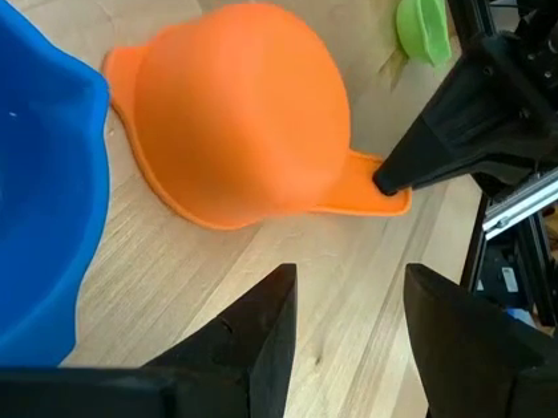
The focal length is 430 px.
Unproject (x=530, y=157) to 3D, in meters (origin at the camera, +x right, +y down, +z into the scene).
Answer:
(0.127, -0.026, 0.207)

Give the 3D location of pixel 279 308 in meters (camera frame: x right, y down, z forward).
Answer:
(0.000, 0.018, 0.079)

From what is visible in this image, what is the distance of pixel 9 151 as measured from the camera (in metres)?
0.091

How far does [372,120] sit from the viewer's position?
9.68 inches

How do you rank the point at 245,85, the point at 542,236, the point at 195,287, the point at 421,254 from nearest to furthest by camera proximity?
the point at 245,85
the point at 195,287
the point at 421,254
the point at 542,236

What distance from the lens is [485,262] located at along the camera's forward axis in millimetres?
510

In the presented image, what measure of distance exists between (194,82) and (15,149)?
4.6 centimetres

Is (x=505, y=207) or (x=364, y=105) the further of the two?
(x=505, y=207)

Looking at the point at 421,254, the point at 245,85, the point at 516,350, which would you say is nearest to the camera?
the point at 516,350

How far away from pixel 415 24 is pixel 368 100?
0.074 metres

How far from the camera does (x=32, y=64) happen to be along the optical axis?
78mm

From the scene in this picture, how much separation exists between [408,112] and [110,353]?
0.776 feet

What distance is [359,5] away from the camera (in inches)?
9.66

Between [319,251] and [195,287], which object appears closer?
[195,287]

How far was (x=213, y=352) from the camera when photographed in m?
0.063

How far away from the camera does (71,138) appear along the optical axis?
83 mm

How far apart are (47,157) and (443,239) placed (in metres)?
0.280

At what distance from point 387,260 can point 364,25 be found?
13.8cm

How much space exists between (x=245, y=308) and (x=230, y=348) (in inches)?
0.58

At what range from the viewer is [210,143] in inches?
4.73

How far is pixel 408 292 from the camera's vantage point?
10.0 cm

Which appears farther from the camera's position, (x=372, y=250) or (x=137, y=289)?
(x=372, y=250)

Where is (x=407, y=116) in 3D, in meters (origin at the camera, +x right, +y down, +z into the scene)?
(0.087, -0.063, 0.285)
